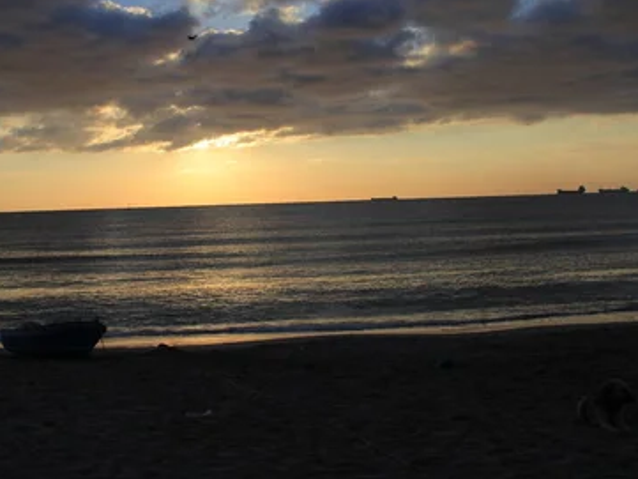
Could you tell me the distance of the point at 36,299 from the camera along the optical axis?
38053 millimetres

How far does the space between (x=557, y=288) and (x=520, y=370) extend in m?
21.8

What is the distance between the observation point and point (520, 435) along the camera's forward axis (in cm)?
1074

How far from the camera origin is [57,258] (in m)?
68.3

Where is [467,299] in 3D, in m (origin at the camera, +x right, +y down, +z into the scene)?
(5.50, 2.23, 33.17)

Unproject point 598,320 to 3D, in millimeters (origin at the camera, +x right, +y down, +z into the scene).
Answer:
(8128, 2367, 26404)

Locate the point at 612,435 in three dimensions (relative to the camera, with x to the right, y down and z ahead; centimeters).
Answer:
(341, 229, 1063)

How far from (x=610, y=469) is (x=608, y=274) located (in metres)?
34.9

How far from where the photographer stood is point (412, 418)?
11.9 meters

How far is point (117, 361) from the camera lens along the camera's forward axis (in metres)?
18.3

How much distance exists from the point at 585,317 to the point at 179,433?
19.2 metres

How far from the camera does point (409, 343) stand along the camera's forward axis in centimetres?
2079

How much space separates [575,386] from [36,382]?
29.8ft

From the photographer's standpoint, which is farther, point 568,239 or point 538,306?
point 568,239

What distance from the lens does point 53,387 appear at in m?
14.6

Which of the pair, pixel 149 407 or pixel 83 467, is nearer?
pixel 83 467

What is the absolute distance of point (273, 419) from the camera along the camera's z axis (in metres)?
11.8

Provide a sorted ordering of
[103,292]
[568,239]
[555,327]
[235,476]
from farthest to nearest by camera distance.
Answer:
1. [568,239]
2. [103,292]
3. [555,327]
4. [235,476]

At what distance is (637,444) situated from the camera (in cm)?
1018

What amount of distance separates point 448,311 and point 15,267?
3903 cm

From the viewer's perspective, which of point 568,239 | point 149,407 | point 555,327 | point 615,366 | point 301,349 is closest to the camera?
point 149,407

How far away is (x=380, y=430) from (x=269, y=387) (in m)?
3.61

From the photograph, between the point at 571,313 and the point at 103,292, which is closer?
the point at 571,313
